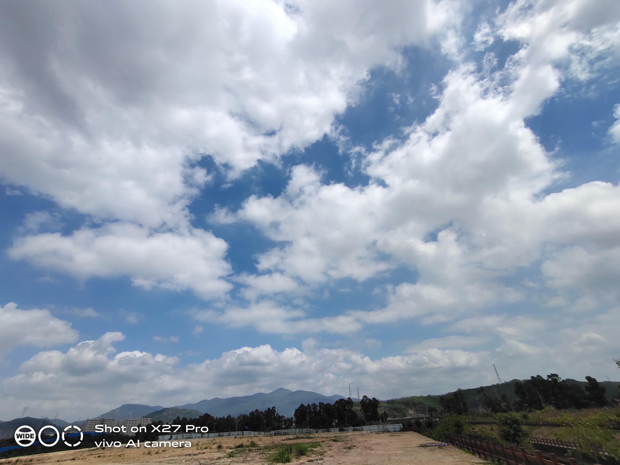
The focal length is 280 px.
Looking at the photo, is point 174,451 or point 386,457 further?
point 174,451

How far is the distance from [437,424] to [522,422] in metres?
32.9

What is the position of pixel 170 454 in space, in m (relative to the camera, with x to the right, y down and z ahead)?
(-23.46, 37.20, 47.19)

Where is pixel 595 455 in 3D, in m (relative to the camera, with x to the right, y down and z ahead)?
(17.94, 13.99, 17.64)

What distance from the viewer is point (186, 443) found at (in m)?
65.2

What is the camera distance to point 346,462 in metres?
27.3

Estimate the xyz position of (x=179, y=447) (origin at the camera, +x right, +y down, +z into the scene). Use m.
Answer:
(-27.78, 45.57, 59.62)

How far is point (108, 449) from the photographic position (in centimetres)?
6191

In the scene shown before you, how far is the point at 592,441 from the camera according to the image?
58.4 feet

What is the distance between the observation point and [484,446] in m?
26.7

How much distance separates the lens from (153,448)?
59.0 metres

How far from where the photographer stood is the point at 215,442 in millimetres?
67125

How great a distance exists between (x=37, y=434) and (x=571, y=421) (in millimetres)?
52710

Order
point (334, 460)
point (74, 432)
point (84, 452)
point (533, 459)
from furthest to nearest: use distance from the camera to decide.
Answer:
point (74, 432) → point (84, 452) → point (334, 460) → point (533, 459)

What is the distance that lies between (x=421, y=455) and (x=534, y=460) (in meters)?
15.5

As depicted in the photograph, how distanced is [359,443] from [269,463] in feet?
95.6

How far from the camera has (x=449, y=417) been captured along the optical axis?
143 ft

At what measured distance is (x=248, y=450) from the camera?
1921 inches

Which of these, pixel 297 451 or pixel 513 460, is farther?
pixel 297 451

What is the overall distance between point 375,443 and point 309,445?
39.8 ft

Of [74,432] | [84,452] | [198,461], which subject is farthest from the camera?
[74,432]

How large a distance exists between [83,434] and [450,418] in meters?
90.2

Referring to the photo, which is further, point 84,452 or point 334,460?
point 84,452
